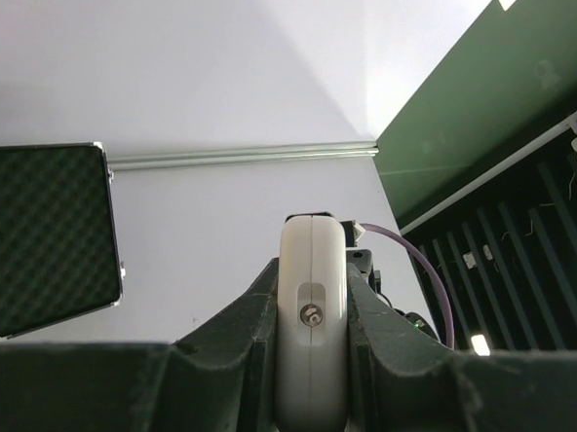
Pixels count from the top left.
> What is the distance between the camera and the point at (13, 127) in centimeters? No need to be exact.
~82 cm
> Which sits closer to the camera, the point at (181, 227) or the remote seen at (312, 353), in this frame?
The remote seen at (312, 353)
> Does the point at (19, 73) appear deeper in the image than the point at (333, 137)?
No
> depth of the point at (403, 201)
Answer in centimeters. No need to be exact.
~271 cm
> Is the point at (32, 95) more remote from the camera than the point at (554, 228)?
No
